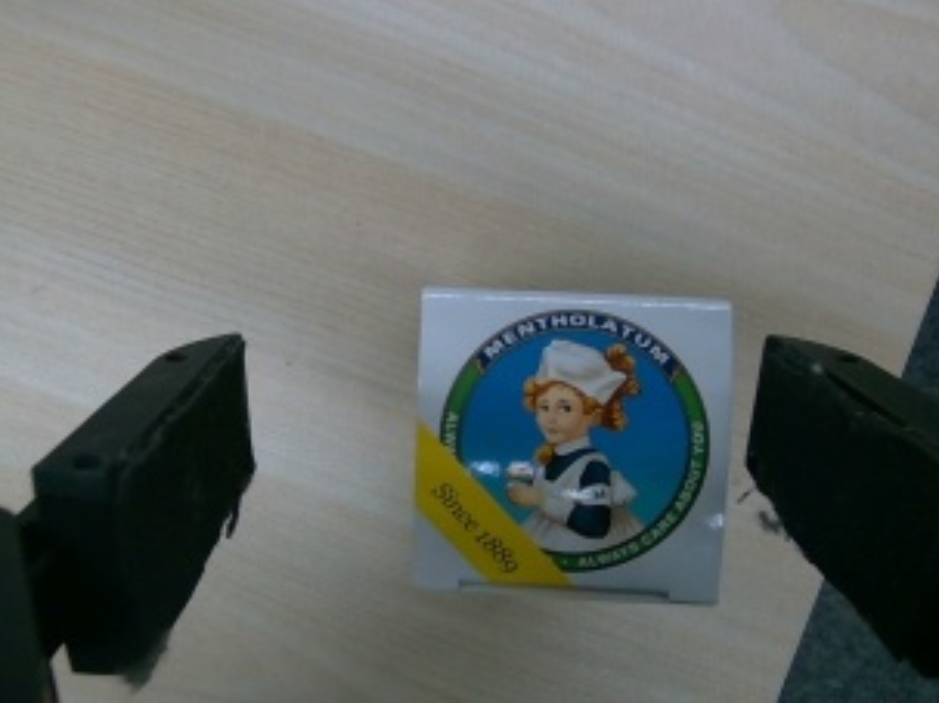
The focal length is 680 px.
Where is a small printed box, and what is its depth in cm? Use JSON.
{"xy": [571, 432], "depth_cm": 9.6}
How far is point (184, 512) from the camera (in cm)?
7.6
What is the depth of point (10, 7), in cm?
16.1
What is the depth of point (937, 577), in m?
0.064
